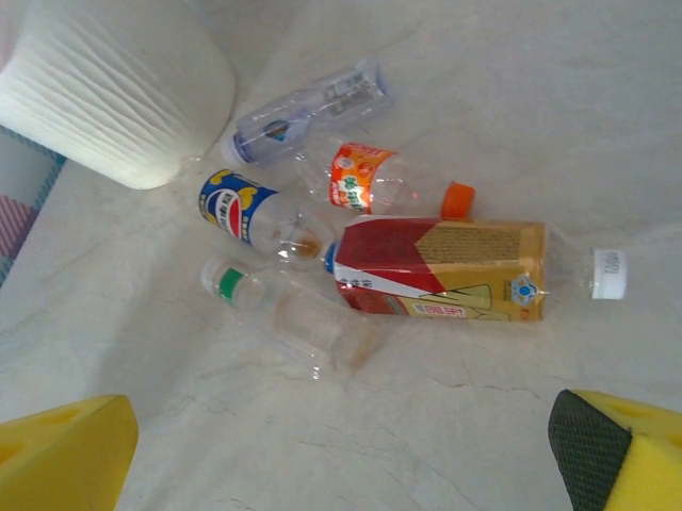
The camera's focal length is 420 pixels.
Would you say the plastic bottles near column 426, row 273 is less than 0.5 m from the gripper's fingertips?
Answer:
yep
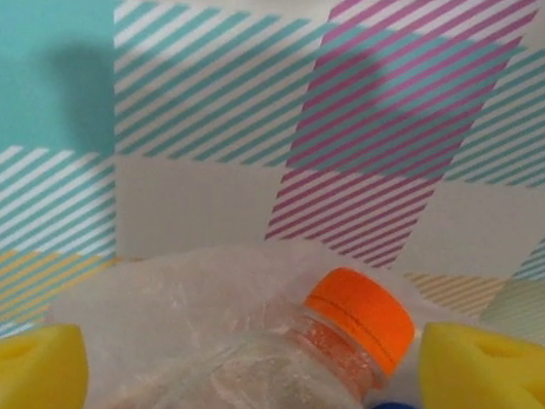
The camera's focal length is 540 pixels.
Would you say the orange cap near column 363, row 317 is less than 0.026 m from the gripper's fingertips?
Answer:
nope
